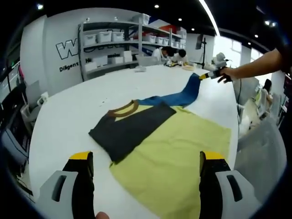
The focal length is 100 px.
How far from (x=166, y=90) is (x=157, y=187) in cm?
51.1

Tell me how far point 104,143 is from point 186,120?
11.38 inches

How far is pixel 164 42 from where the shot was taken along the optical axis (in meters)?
2.790

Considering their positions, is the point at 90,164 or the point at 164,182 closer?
the point at 90,164

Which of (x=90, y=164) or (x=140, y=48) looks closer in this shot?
(x=90, y=164)

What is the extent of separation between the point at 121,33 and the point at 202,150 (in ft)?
8.202

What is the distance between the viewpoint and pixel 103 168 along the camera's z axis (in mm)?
187

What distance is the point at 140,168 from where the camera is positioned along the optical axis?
0.643 feet

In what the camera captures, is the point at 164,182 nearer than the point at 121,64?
Yes

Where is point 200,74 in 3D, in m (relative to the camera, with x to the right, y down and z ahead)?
(0.713, -0.474, 1.114)

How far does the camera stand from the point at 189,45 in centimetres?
423.8

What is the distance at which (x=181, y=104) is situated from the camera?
0.410 metres

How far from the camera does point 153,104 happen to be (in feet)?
1.379

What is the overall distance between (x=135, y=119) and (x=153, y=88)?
317 mm

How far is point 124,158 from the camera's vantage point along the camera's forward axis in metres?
0.218

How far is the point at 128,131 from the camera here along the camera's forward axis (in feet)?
0.956

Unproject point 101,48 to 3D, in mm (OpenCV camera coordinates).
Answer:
(-1257, -1640, 2005)
